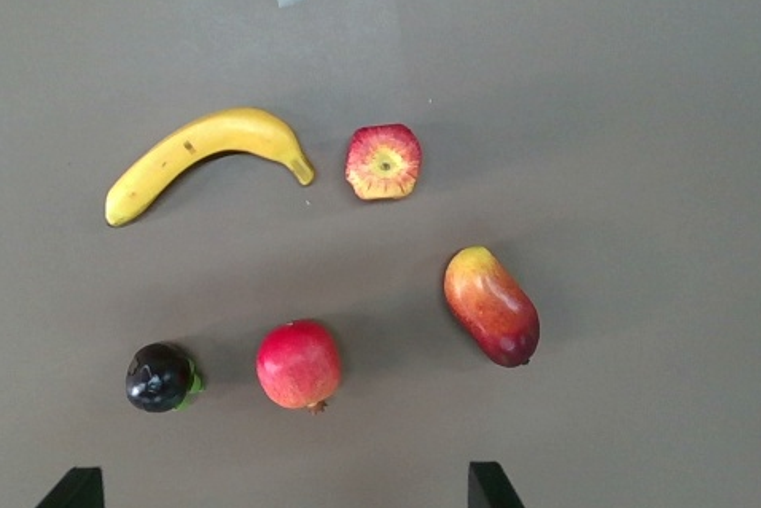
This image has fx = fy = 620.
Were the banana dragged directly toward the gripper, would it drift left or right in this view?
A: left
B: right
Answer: B
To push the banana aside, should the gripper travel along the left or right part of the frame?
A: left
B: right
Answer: A
